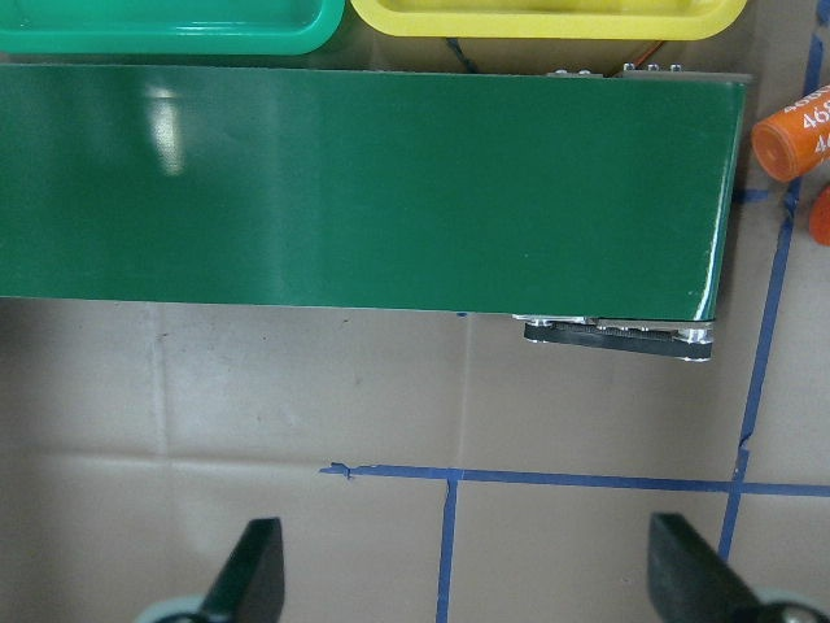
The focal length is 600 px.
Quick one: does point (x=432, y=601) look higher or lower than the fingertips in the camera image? In the camera image, point (x=432, y=601) appears lower than the fingertips.
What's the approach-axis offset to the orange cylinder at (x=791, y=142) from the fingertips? 10.0 in ahead.
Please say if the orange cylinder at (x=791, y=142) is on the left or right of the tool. Should be right.
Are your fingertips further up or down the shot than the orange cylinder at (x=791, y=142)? In the shot, the fingertips appear further down.
